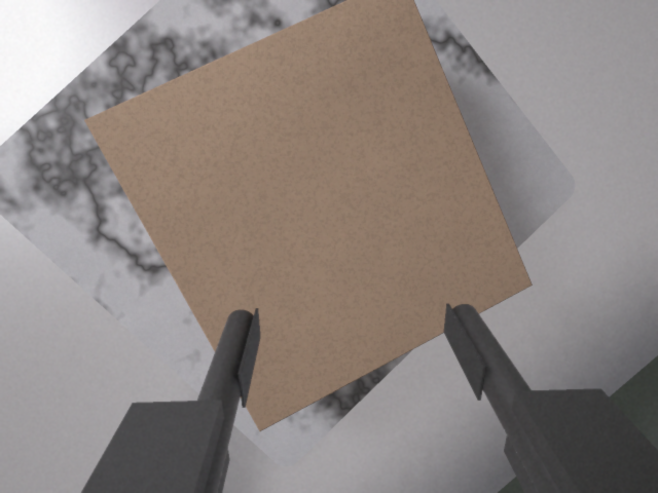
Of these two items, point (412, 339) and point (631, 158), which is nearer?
point (412, 339)

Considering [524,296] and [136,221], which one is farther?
[524,296]

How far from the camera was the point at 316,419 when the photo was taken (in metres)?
0.304

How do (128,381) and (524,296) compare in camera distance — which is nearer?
(128,381)

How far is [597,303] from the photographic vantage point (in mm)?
329

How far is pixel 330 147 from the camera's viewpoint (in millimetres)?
214

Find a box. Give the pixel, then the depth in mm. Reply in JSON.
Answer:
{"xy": [317, 197], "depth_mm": 215}

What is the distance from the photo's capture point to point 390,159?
0.219 metres

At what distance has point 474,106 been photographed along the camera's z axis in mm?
297

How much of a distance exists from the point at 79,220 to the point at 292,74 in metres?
0.169

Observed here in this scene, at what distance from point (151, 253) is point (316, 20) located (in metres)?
0.175

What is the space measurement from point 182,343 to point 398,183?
0.181 meters

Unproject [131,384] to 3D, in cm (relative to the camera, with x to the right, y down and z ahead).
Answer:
(-13.5, 9.4, 28.5)

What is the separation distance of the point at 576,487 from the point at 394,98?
0.186 metres

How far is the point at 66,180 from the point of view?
26.5 cm

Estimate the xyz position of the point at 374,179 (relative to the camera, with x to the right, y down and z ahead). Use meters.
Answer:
(0.024, -0.035, 0.219)

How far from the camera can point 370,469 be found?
0.316 meters

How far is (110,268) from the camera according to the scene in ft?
0.899
